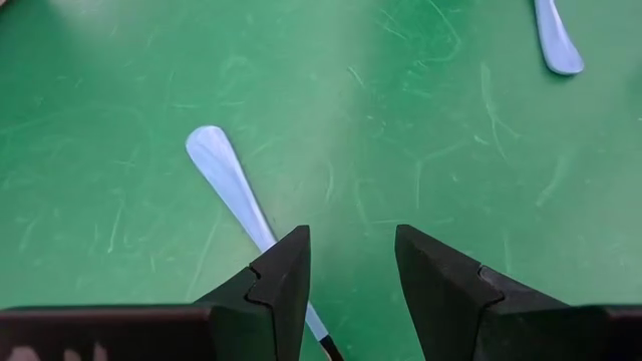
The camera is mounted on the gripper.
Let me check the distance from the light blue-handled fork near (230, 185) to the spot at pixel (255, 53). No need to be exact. about 8 cm
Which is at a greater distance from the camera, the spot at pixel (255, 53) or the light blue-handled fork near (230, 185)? the spot at pixel (255, 53)
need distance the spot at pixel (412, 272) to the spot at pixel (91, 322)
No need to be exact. about 8 cm
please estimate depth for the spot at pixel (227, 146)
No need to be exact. about 16 cm
